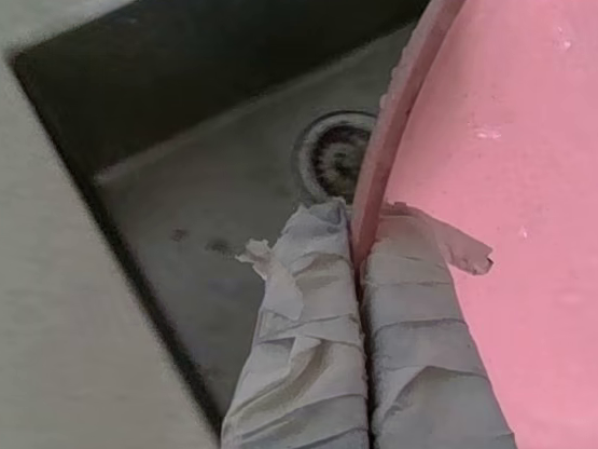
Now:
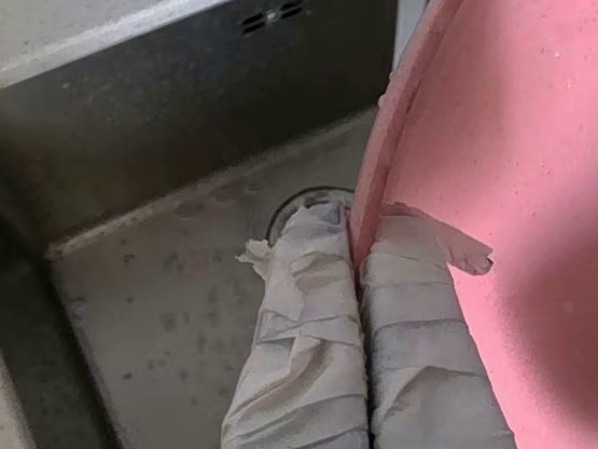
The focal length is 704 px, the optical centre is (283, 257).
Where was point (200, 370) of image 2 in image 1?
[246, 281]
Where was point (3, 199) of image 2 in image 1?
[68, 129]
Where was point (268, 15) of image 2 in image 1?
out of view
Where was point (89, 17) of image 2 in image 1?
out of view
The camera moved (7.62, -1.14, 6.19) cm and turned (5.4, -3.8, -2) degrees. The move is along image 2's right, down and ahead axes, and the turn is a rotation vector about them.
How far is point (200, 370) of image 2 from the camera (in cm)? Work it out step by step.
In image 1: (246, 281)
Lens distortion: small
Without the rotation = (246, 281) rotated by (-5.4, 3.8, 2) degrees = (291, 347)
Shift in x = 291 - 200 = 91 px
Pixels from centre = 291 - 283 = 8 px
Depth = (focal length × move right - pixels from centre × move ahead) / shift = (704 × 7.62 - 8 × 6.19) / 91 = (5364.48 - 49.52) / 91 = 5314.96 / 91 = 58.4 cm
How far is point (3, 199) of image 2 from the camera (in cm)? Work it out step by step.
In image 1: (68, 129)
Lens distortion: small
Without the rotation = (68, 129) rotated by (-5.4, 3.8, 2) degrees = (124, 192)
Shift in x = 124 - 3 = 121 px
Pixels from centre = 124 - 283 = -159 px
Depth = (focal length × move right - pixels from centre × move ahead) / shift = (704 × 7.62 - (-159) × 6.19) / 121 = (5364.48 - (-984.21)) / 121 = 6348.69 / 121 = 52.5 cm
